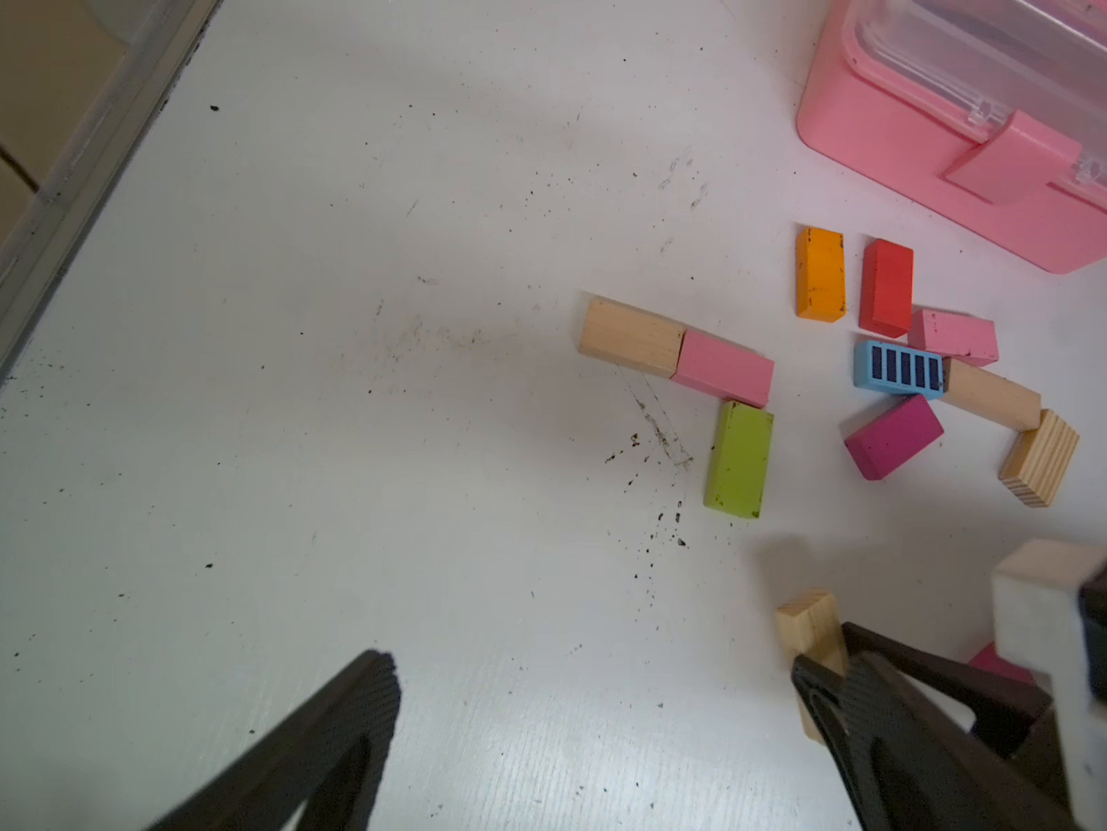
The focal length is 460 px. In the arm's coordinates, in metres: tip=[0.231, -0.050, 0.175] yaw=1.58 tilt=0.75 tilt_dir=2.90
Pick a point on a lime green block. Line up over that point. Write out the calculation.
Lime green block: pixel (738, 465)
Going straight down, the gripper lands at: (555, 593)
Error right in the image ≈ 0.102 m
Error up in the image ≈ 0.065 m
Image right, in the arm's axes = (cos(yaw), sin(yaw)) = (cos(1.58), sin(1.58)) = (-0.009, 1.000)
Image up, in the arm's axes = (-sin(yaw), cos(yaw)) = (-1.000, -0.009)
Move = error right × image right + error up × image up = 0.102 × (-0.009, 1.000) + 0.065 × (-1.000, -0.009) = (-0.066, 0.101) m
New position = tip + move = (0.231, -0.050) + (-0.066, 0.101) = (0.165, 0.051) m
Distance to move = √((-0.066)² + 0.101²) = 0.121 m
Already lined up (within 0.02 m)? 0.121 ≥ 0.02, so no
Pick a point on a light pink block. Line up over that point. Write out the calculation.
Light pink block: pixel (719, 368)
Going straight down, the gripper lands at: (555, 593)
Error right in the image ≈ 0.092 m
Error up in the image ≈ 0.120 m
Image right, in the arm's axes = (cos(yaw), sin(yaw)) = (cos(1.58), sin(1.58)) = (-0.009, 1.000)
Image up, in the arm's axes = (-sin(yaw), cos(yaw)) = (-1.000, -0.009)
Move = error right × image right + error up × image up = 0.092 × (-0.009, 1.000) + 0.120 × (-1.000, -0.009) = (-0.121, 0.091) m
New position = tip + move = (0.231, -0.050) + (-0.121, 0.091) = (0.110, 0.041) m
Distance to move = √((-0.121)² + 0.091²) = 0.151 m
Already lined up (within 0.02 m)? 0.151 ≥ 0.02, so no
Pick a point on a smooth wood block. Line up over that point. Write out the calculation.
Smooth wood block: pixel (627, 336)
Going straight down, the gripper lands at: (555, 593)
Error right in the image ≈ 0.036 m
Error up in the image ≈ 0.135 m
Image right, in the arm's axes = (cos(yaw), sin(yaw)) = (cos(1.58), sin(1.58)) = (-0.009, 1.000)
Image up, in the arm's axes = (-sin(yaw), cos(yaw)) = (-1.000, -0.009)
Move = error right × image right + error up × image up = 0.036 × (-0.009, 1.000) + 0.135 × (-1.000, -0.009) = (-0.135, 0.035) m
New position = tip + move = (0.231, -0.050) + (-0.135, 0.035) = (0.096, -0.015) m
Distance to move = √((-0.135)² + 0.035²) = 0.139 m
Already lined up (within 0.02 m)? 0.139 ≥ 0.02, so no
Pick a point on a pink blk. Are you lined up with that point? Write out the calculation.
Pink blk: pixel (899, 434)
Going straight down, the gripper lands at: (555, 593)
Error right in the image ≈ 0.213 m
Error up in the image ≈ 0.087 m
Image right, in the arm's axes = (cos(yaw), sin(yaw)) = (cos(1.58), sin(1.58)) = (-0.009, 1.000)
Image up, in the arm's axes = (-sin(yaw), cos(yaw)) = (-1.000, -0.009)
Move = error right × image right + error up × image up = 0.213 × (-0.009, 1.000) + 0.087 × (-1.000, -0.009) = (-0.089, 0.212) m
New position = tip + move = (0.231, -0.050) + (-0.089, 0.212) = (0.142, 0.162) m
Distance to move = √((-0.089)² + 0.212²) = 0.230 m
Lined up (within 0.02 m)? 0.230 ≥ 0.02, so no
